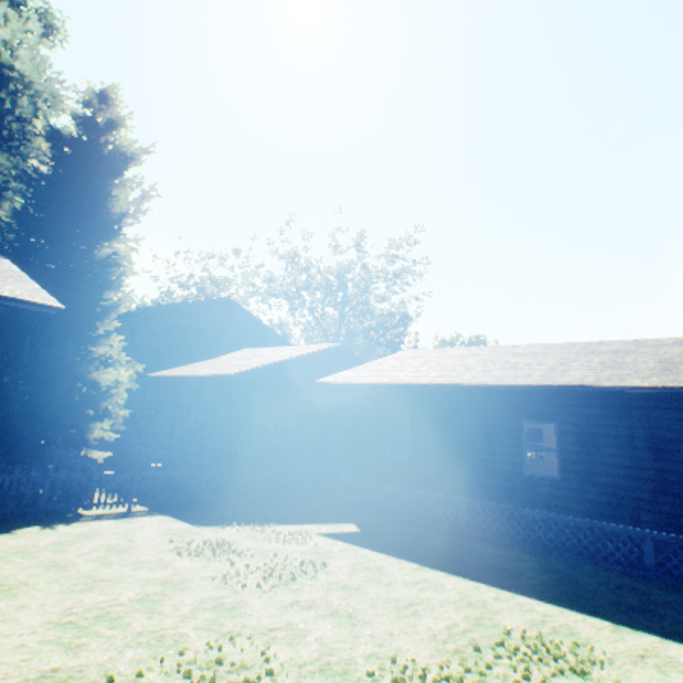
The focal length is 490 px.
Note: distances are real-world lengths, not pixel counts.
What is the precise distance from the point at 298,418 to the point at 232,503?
5.64m

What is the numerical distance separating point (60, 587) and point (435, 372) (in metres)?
12.5

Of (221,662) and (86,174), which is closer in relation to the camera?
(221,662)

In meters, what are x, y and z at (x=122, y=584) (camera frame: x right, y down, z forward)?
(-3.91, 4.26, 9.11)

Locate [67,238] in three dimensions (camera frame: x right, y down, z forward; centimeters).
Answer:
(-971, -368, 1665)

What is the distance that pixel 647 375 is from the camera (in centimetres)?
1306

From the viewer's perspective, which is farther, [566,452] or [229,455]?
[229,455]

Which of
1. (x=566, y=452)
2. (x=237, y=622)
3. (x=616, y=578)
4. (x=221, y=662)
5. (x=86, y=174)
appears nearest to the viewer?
(x=221, y=662)

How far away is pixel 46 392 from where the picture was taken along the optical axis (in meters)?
16.1

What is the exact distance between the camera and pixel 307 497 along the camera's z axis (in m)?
20.5

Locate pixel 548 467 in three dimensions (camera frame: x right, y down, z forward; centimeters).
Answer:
(974, 580, 2434)

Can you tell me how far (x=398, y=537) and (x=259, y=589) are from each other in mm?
6256

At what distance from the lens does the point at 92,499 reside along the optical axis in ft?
47.4

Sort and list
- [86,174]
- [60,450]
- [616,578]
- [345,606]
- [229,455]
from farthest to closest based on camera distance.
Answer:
[229,455] → [86,174] → [60,450] → [616,578] → [345,606]

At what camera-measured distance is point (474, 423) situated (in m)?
16.4

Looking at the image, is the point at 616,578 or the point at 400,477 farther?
the point at 400,477

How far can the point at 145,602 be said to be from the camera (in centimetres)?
841

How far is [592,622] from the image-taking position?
9476mm

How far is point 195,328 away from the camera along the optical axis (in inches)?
1183

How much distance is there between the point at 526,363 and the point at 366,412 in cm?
613

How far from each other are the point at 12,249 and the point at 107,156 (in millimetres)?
5010

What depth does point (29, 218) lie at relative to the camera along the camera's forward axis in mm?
16957

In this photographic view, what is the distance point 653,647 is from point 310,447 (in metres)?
15.9
